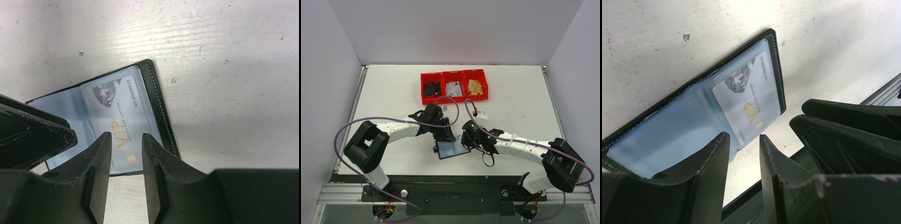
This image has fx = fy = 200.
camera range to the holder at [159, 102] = 17.9 centimeters
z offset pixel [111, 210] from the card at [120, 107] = 4.3 centimeters
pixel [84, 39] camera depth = 19.0 centimeters
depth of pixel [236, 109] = 17.1 centimeters
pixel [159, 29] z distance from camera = 17.1 centimeters
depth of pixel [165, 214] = 6.5 centimeters
